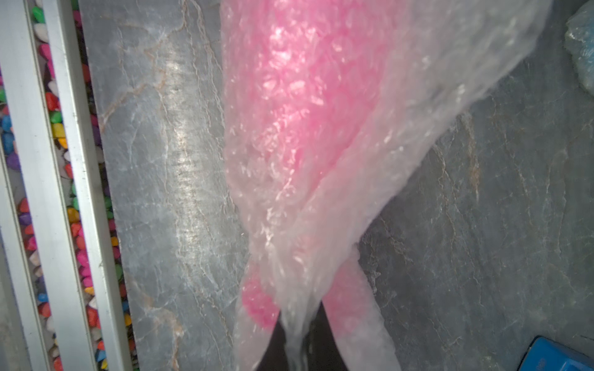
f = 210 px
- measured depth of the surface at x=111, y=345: 158 millimeters
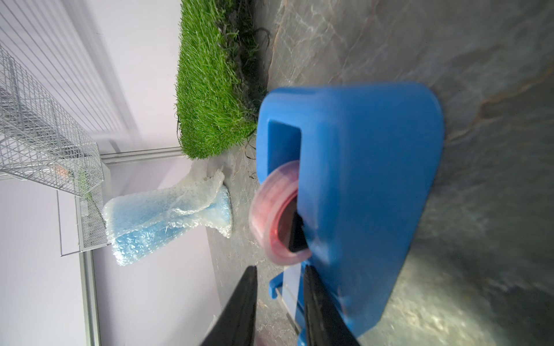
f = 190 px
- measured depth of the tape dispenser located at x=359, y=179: 56 millimeters
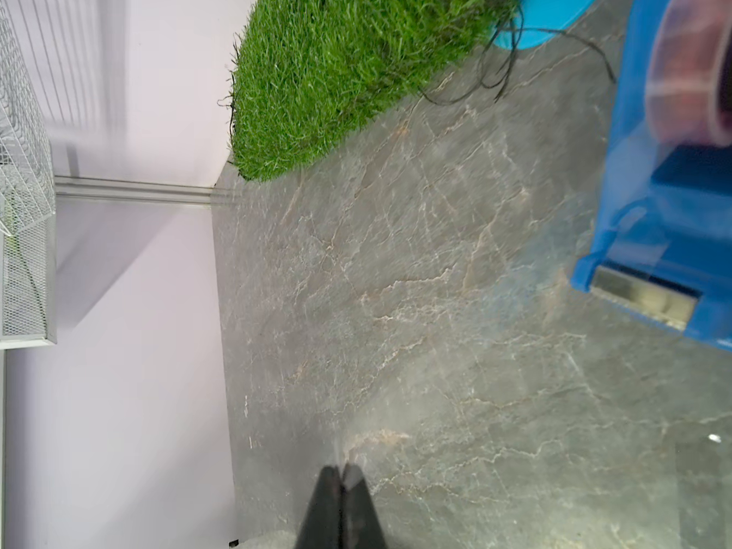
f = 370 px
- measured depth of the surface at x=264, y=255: 496 millimeters
